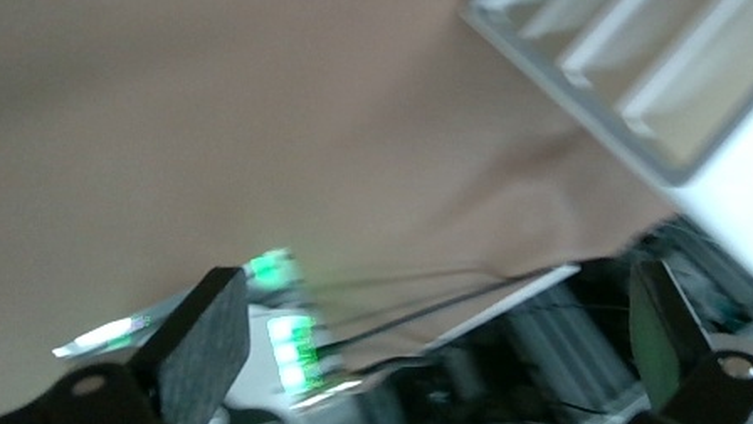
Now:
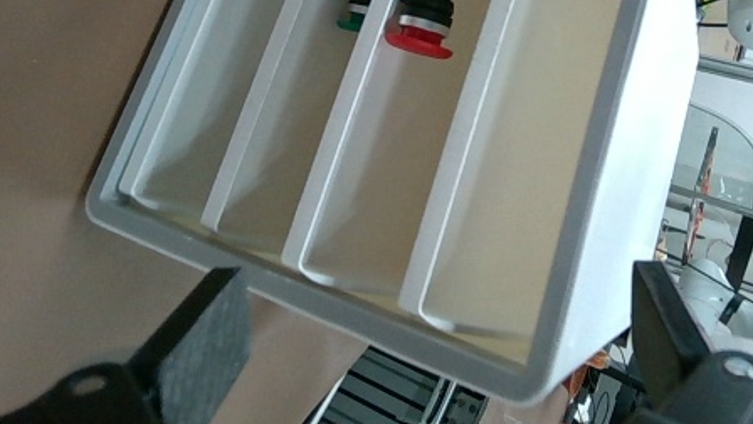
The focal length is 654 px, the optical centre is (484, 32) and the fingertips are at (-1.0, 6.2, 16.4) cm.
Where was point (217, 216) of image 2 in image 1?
[528, 33]
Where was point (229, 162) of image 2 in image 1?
[552, 4]
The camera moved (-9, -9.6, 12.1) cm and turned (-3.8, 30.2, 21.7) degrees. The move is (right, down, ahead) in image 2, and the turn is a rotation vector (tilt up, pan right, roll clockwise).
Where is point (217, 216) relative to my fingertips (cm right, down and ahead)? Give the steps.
In image 1: (528, 33)
Lens distortion: small
With the camera's turn undone = (528, 33) rotated by (3.8, -30.2, -21.7) degrees = (157, 40)
Parallax in y = 40 - 216 = -176 px
Pixels from centre = 40 - 32 = 8 px
Depth = (focal length * move down - pixels from centre * move ahead) / parallax = (654 * (-9.6) - 8 * 12.1) / (-176) = (-6278.4 - 96.8) / (-176) = -6375.2 / (-176) = 36.2 cm
Right of the camera = (x - centre x) * depth / focal length = (217 - 484) * 36.2 / 654 = -14.8 cm
Down from the camera = (y - centre y) * depth / focal length = (216 - 32) * 36.2 / 654 = 10.2 cm
From the fingertips = (right, down, depth) - fingertips = (-14.8, 10.2, 36.2) - (-1.0, 6.2, 16.4) = (-13.8, 4.0, 19.8) cm
Between the fingers? no
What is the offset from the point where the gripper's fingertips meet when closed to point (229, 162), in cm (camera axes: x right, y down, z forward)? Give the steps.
In image 1: (552, 4)
Lens distortion: small
With the camera's turn undone = (552, 4) rotated by (3.8, -30.2, -21.7) degrees = (171, 1)
Parallax in y = 1 - 162 = -161 px
Pixels from centre = 1 - 32 = -31 px
Depth = (focal length * move down - pixels from centre * move ahead) / parallax = (654 * (-9.6) - (-31) * 12.1) / (-161) = (-6278.4 - (-375.1)) / (-161) = -5903.3 / (-161) = 36.7 cm
Right of the camera = (x - centre x) * depth / focal length = (229 - 484) * 36.7 / 654 = -14.3 cm
Down from the camera = (y - centre y) * depth / focal length = (162 - 32) * 36.7 / 654 = 7.3 cm
From the fingertips = (right, down, depth) - fingertips = (-14.3, 7.3, 36.7) - (-1.0, 6.2, 16.4) = (-13.3, 1.1, 20.3) cm
Between the fingers? no
